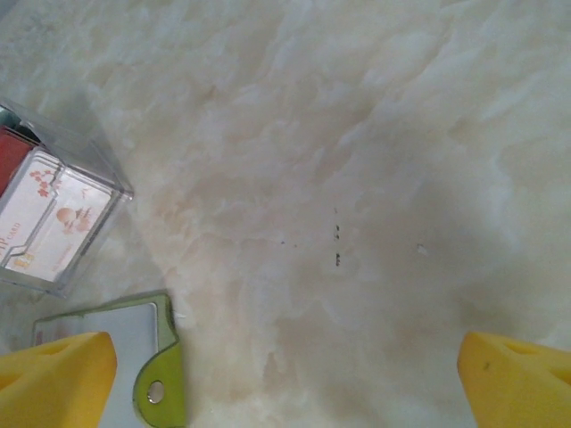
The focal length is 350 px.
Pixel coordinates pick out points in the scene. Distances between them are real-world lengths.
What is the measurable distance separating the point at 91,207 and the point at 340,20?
21.5 cm

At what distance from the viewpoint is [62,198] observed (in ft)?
0.820

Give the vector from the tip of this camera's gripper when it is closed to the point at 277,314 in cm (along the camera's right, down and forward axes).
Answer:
(-0.5, 1.6, 9.2)

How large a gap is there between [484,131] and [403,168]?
38mm

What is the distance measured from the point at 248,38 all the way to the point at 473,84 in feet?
0.498

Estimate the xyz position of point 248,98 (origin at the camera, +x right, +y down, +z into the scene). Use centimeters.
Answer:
(-2.4, -7.8, 22.9)

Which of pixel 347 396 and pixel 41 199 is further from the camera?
pixel 41 199

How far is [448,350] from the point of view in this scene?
0.143 metres

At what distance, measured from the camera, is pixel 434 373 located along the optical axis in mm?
144

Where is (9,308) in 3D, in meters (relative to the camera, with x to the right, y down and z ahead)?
(-0.254, 0.084, 0.319)

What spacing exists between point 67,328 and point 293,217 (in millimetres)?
189

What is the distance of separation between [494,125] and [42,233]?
0.292 metres

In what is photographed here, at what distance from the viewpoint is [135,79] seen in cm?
29.9

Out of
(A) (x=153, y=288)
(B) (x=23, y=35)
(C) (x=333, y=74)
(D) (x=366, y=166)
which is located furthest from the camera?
(B) (x=23, y=35)

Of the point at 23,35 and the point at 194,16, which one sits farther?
the point at 23,35

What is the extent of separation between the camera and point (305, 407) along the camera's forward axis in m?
0.167

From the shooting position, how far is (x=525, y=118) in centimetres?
14.8

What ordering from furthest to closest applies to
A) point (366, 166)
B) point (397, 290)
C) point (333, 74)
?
point (333, 74)
point (366, 166)
point (397, 290)

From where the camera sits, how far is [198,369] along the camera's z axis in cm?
20.2

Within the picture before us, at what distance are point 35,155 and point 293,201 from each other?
0.182 meters

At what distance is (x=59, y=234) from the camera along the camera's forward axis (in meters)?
0.258

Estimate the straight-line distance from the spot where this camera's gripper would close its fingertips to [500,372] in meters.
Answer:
0.050

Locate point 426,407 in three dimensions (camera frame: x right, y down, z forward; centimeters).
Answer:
(5.8, 7.8, 14.3)

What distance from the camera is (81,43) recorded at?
0.363 m

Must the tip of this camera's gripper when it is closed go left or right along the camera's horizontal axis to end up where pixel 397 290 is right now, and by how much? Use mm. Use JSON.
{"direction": "right", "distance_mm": 50}

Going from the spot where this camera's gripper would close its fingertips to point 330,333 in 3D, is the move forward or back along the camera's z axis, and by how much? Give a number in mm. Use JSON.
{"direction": "forward", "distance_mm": 76}

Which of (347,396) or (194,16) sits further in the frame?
(194,16)
